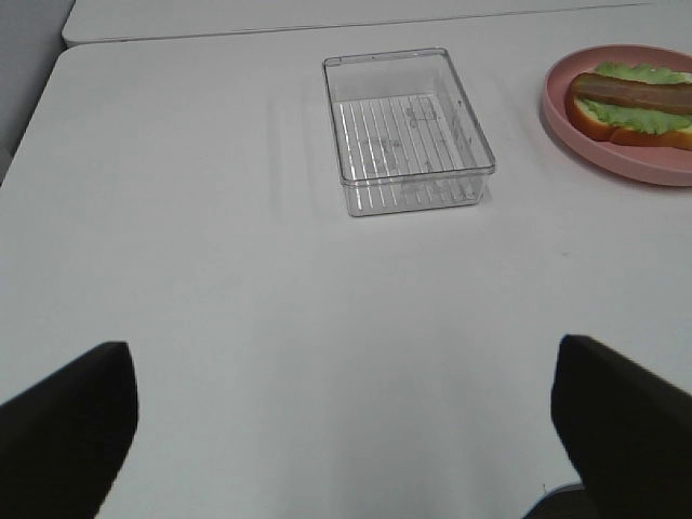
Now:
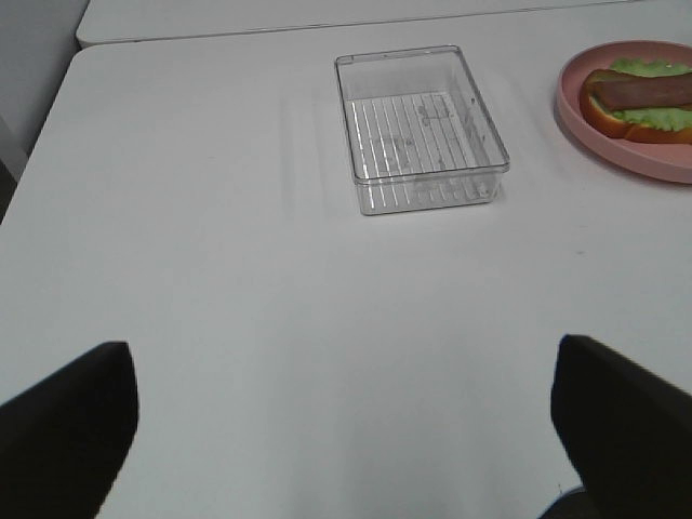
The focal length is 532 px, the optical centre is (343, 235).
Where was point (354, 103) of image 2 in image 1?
[341, 104]
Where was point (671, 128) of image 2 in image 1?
[655, 131]
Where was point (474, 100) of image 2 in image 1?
[460, 102]
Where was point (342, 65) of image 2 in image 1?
[330, 66]
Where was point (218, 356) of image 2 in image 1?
[205, 358]
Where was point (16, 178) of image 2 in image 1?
[1, 179]
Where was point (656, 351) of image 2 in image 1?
[640, 352]
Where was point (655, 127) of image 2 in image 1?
[639, 130]
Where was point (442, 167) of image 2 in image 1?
[429, 168]
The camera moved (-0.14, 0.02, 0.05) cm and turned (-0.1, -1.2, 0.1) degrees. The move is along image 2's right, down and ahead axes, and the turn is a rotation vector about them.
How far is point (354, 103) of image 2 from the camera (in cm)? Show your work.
In image 1: (341, 104)
Lens distortion: small
With the camera's turn undone = (341, 104) rotated by (0.1, 1.2, -0.1) degrees = (352, 103)
Parallax in x = 352 − 354 = -2 px, too small to triangulate
Estimated depth ≈ 59.2 cm
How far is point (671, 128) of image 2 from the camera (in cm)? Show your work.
In image 1: (655, 131)
Lens distortion: small
With the camera's turn undone = (655, 131) rotated by (0.1, 1.2, -0.1) degrees = (670, 128)
Parallax in x = 670 − 671 = -1 px, too small to triangulate
Estimated depth ≈ 50.7 cm
